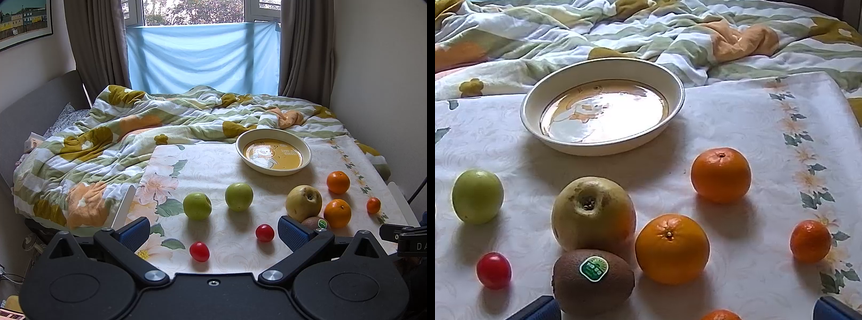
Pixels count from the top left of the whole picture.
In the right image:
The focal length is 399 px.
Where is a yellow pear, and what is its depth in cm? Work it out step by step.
Location: (593, 213)
Opposite edges: (551, 214), (633, 213)
Size in pixels = √((633 - 551)² + (214 - 213)²) = 82 px
Actual size ≈ 6.7 cm
Distance = focal length · actual size / size in pixels = 399 · 6.7 / 82 = 32.6 cm
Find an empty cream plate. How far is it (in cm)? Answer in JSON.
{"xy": [668, 84], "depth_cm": 47.6}
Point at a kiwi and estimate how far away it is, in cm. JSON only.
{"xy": [593, 280], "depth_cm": 27.2}
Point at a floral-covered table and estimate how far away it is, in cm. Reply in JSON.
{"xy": [759, 134], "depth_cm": 44.9}
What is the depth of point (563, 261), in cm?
28.0
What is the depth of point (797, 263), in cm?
33.0
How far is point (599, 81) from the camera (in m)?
0.510
